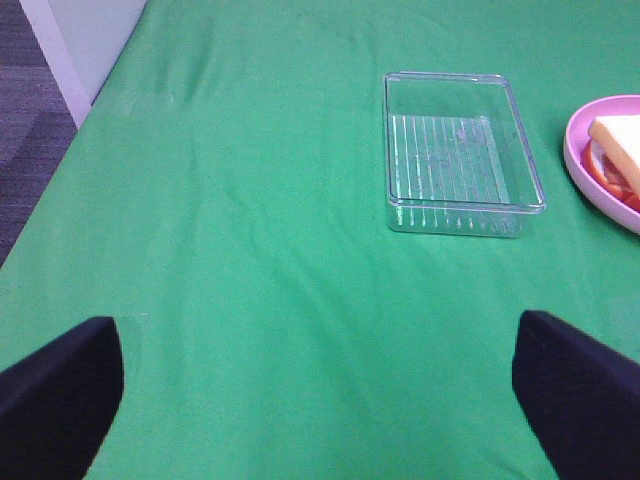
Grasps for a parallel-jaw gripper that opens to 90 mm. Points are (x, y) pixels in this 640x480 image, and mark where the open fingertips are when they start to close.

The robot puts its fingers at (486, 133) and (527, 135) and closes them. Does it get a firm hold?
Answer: Yes

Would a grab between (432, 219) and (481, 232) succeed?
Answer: No

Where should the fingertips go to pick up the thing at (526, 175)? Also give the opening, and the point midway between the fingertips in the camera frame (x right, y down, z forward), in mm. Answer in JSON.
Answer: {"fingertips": [[363, 145], [406, 143]], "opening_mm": 47, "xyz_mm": [71, -79, 526]}

